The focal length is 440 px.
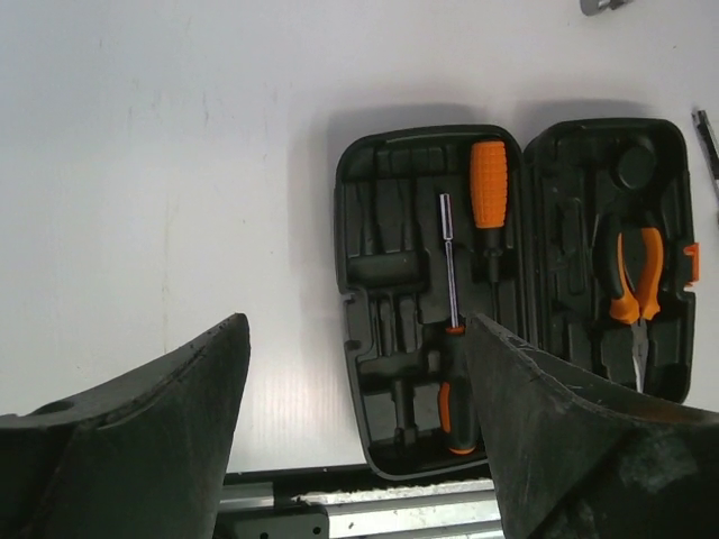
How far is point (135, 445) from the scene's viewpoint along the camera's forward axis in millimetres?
75

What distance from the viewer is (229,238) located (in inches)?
12.31

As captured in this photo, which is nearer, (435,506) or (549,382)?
(549,382)

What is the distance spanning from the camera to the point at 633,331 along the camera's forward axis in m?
0.366

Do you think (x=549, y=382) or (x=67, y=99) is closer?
(x=549, y=382)

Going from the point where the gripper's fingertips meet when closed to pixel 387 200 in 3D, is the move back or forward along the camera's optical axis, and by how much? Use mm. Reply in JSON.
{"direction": "forward", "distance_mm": 159}

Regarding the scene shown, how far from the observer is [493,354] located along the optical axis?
0.117m

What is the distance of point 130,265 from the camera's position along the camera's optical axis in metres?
0.300

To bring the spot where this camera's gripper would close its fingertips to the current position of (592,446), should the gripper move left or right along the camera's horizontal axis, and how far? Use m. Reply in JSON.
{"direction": "right", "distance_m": 0.038}

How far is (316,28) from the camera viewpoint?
312 millimetres

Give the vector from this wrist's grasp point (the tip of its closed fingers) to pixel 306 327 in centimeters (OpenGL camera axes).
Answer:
(-4.0, -2.4, -18.1)

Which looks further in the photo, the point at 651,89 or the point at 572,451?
the point at 651,89

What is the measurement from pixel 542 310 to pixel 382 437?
15.6cm

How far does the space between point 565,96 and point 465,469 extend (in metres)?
0.327

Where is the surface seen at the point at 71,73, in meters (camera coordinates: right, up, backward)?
(-0.190, 0.129, -0.282)

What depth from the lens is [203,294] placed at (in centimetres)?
31.2

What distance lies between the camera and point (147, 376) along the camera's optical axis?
9.2 centimetres

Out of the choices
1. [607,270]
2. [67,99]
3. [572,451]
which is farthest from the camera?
[607,270]

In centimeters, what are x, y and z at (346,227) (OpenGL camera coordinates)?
(-1.1, 3.0, -30.4)

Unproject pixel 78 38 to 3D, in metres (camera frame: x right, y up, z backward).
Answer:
(-0.185, 0.151, -0.281)

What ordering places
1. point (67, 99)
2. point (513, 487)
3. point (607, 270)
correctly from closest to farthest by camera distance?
point (513, 487)
point (67, 99)
point (607, 270)

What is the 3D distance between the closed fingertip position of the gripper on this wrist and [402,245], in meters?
0.174

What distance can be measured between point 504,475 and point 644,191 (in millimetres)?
347

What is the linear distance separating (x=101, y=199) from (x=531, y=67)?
339 millimetres

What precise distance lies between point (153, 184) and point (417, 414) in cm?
25.2

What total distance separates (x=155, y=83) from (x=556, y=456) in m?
0.320

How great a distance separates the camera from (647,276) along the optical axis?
0.366 meters
